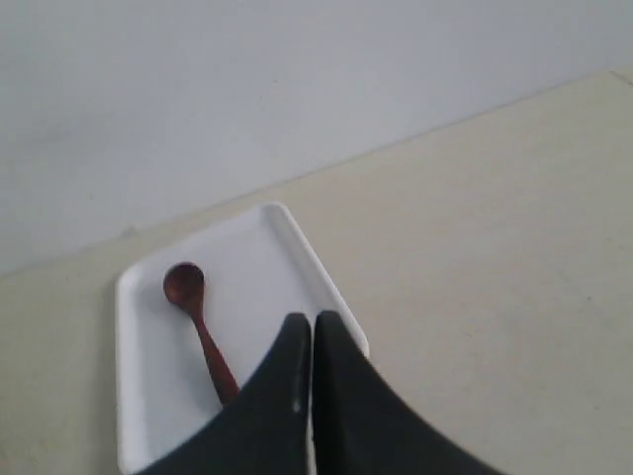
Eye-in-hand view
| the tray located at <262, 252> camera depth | 514 mm. |
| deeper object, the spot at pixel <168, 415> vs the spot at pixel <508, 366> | The spot at pixel <168, 415>. |
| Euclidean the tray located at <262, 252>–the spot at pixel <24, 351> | 265 mm. |
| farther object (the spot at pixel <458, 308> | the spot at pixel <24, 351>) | The spot at pixel <24, 351>. |
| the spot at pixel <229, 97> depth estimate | 494 mm. |
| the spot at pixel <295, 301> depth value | 444 mm. |
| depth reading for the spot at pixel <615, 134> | 488 mm. |
